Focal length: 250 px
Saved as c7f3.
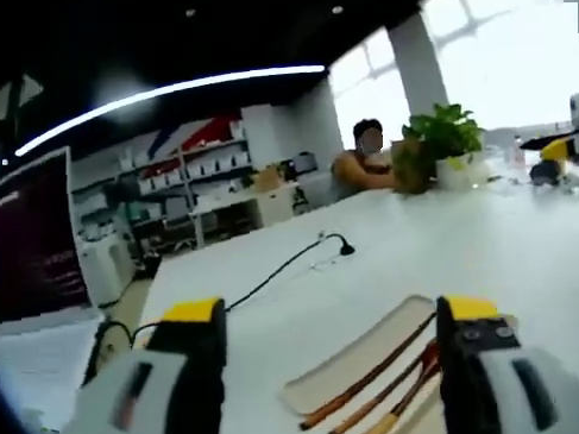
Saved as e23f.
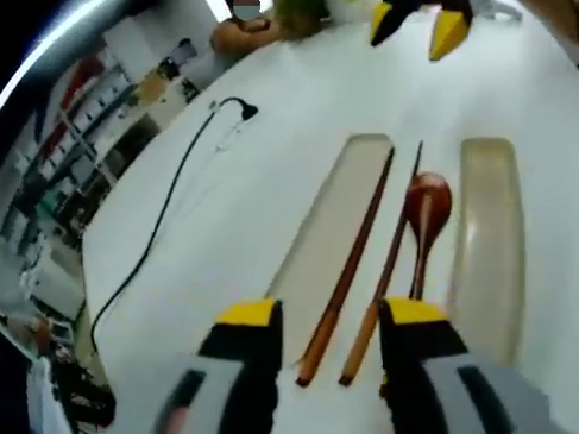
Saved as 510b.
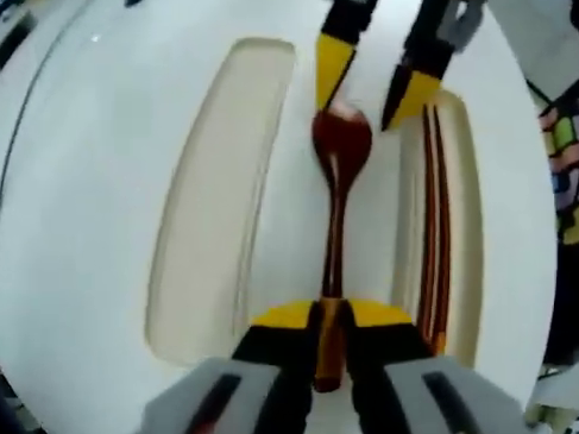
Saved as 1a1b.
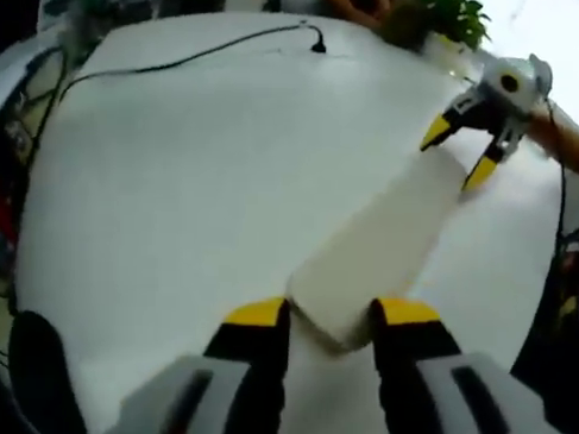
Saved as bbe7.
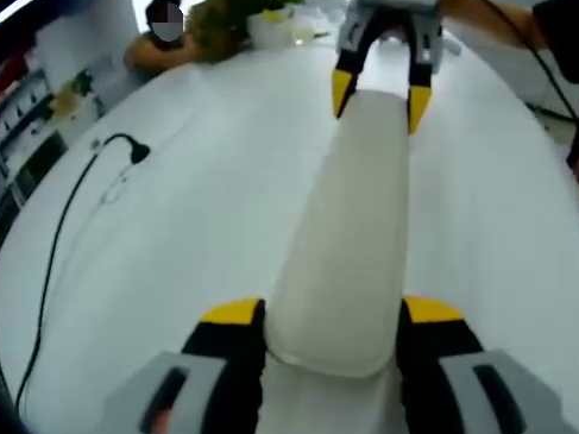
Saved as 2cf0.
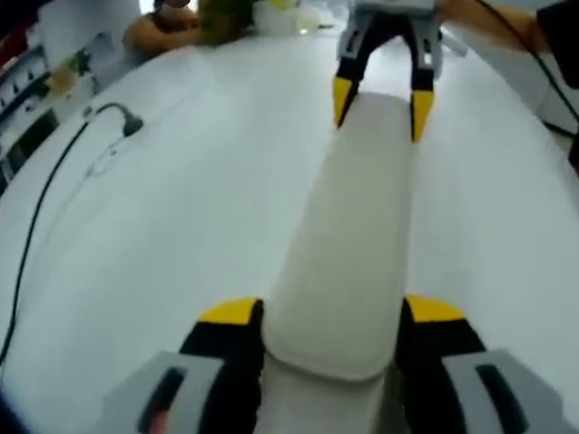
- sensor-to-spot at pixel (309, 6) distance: 2 ft.
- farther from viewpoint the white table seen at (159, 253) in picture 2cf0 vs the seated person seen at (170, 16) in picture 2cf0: The seated person.
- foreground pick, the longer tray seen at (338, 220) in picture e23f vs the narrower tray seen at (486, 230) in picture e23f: The narrower tray.
